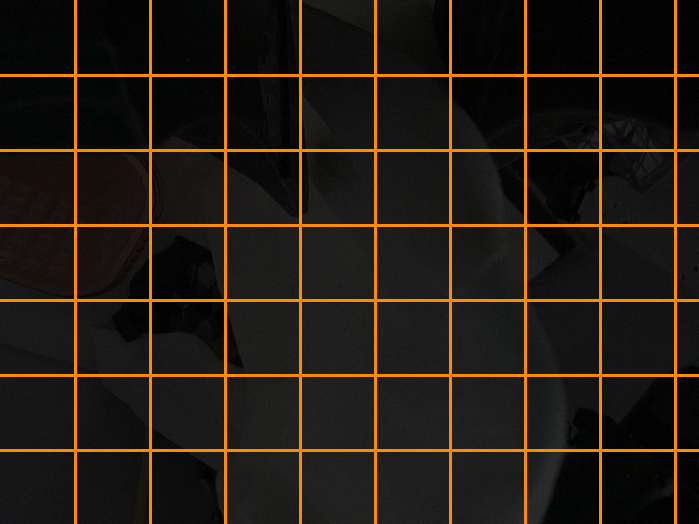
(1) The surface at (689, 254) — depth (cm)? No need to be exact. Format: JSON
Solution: {"estimate_cm": 50}
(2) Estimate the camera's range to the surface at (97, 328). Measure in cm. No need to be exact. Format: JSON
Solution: {"estimate_cm": 70}
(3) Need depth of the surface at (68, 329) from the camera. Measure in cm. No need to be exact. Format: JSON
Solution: {"estimate_cm": 69}
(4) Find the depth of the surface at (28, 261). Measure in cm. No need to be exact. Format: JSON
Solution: {"estimate_cm": 45}
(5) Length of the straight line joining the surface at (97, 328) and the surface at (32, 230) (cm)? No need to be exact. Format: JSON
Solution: {"estimate_cm": 27}
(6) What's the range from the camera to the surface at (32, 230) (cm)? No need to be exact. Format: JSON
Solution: {"estimate_cm": 48}
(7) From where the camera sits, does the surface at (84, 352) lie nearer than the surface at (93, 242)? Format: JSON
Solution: {"estimate": false}
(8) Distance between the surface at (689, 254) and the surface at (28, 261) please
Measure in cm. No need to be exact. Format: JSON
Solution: {"estimate_cm": 75}
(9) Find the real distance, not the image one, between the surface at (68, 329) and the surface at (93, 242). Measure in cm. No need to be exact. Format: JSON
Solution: {"estimate_cm": 27}
